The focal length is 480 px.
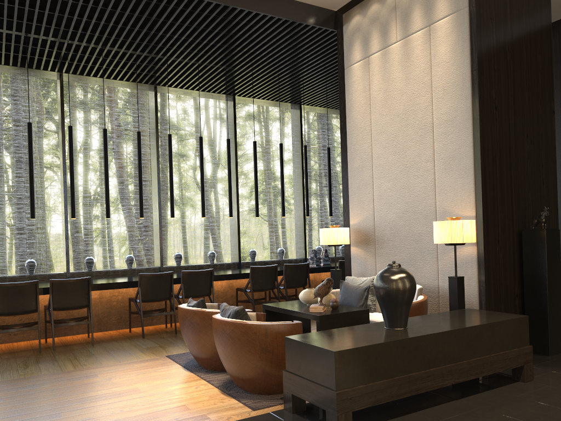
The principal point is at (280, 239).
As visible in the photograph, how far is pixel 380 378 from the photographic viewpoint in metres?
3.08

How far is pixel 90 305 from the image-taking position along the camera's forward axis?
5.92m

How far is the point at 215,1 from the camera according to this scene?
18.1 ft

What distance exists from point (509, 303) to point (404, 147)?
199cm

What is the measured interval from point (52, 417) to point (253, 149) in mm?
5492

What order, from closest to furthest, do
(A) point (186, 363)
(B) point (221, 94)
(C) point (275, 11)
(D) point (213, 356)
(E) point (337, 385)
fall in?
(E) point (337, 385) < (D) point (213, 356) < (A) point (186, 363) < (C) point (275, 11) < (B) point (221, 94)

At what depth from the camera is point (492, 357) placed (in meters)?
3.62

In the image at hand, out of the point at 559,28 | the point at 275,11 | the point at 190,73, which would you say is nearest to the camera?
the point at 275,11

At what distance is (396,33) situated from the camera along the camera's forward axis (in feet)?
18.0

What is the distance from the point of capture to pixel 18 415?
3500 millimetres

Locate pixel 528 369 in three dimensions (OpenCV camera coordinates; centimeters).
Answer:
(197, 103, 384)

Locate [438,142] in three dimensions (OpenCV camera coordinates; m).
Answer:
(1.64, -1.00, 5.04)

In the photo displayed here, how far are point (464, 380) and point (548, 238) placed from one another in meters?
1.98

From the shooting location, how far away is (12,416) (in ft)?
11.4

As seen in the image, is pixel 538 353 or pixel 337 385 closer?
pixel 337 385

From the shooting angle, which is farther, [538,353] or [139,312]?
[139,312]

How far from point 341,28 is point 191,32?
6.52 feet

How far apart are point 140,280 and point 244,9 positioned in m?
3.57

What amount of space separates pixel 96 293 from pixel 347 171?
3805 mm

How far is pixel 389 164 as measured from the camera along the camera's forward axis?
5661 mm

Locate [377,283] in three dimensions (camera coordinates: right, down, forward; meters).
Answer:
(0.70, 0.32, 3.52)

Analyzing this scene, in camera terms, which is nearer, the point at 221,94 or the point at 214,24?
the point at 214,24

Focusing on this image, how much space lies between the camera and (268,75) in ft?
26.5
